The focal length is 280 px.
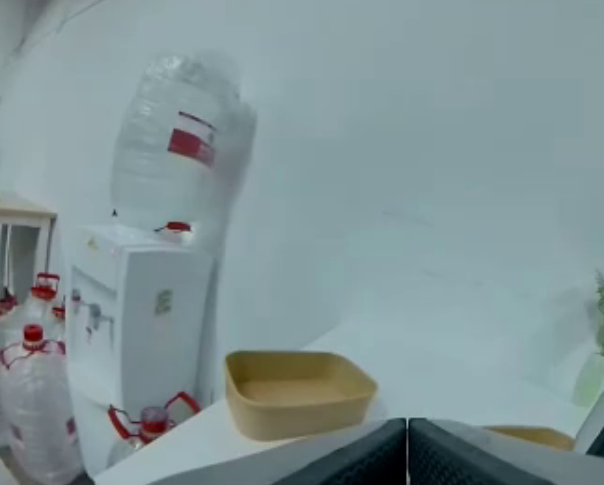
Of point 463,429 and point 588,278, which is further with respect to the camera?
point 588,278

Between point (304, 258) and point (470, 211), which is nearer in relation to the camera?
point (470, 211)

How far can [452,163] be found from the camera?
623mm

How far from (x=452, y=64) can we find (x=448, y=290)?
0.620m

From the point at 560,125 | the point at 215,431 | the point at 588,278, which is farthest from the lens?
the point at 560,125

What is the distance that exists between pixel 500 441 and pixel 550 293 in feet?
2.230

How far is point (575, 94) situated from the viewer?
49.5cm

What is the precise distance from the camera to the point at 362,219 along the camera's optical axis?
0.707m

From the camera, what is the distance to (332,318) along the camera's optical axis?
71.8 centimetres

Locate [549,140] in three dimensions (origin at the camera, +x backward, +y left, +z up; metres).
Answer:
(-0.521, -0.588, 0.290)

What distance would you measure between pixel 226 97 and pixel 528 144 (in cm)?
81.4

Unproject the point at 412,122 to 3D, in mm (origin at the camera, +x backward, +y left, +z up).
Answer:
(-677, -266, 321)

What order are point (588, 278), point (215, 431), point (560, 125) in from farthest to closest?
point (560, 125) > point (588, 278) > point (215, 431)

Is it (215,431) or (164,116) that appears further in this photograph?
(164,116)

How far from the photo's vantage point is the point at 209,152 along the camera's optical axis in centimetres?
82.0

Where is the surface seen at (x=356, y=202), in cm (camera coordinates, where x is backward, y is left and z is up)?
(-71.7, -13.5, 10.4)

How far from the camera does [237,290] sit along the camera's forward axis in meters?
0.850

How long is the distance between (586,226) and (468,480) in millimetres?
766

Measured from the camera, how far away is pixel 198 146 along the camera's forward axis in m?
0.769

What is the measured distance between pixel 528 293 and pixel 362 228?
1.468ft

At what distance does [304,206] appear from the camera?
779mm

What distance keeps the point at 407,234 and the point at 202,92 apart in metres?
0.648

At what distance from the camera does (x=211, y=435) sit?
234 millimetres
